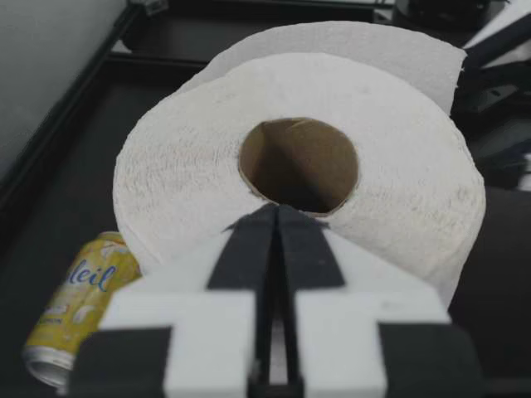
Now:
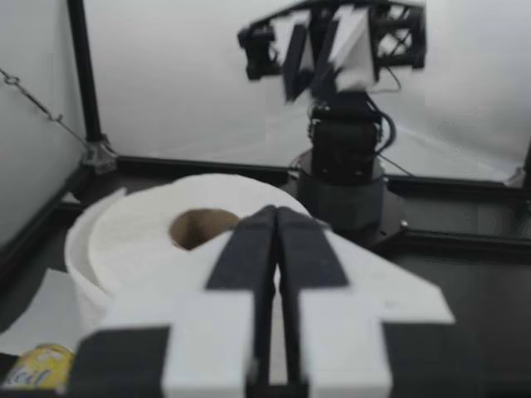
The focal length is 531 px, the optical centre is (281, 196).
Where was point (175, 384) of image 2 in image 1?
on the gripper
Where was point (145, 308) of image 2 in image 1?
on the gripper
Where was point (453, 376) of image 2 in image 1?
on the gripper
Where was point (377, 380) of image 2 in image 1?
on the gripper
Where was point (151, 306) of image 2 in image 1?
on the gripper
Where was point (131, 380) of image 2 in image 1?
on the gripper
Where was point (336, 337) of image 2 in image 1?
on the gripper
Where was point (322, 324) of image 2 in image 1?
on the gripper
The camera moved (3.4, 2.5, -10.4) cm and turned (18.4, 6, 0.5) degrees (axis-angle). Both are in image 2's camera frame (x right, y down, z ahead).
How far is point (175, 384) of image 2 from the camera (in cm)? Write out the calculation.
Match in image 1: it moves with the camera, so can't triangulate
Depth by eye: about 5.5 cm
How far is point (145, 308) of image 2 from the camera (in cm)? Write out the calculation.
Match in image 1: it moves with the camera, so can't triangulate
Depth by eye: about 6.7 cm
